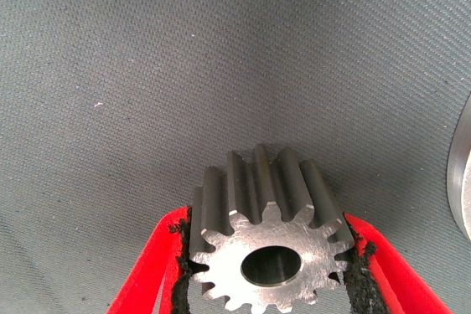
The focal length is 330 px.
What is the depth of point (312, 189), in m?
0.084
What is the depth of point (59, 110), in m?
0.082
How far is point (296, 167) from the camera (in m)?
0.084
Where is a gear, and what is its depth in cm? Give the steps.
Position in the image: (271, 233)
Opposite edges: (191, 230), (348, 230)
Size in the image = 348 - 191 = 157 px
Physical size ≈ 3.9 cm
Distance from the camera = focal length · physical size / size in the image = 330 · 3.9 / 157 = 8.2 cm
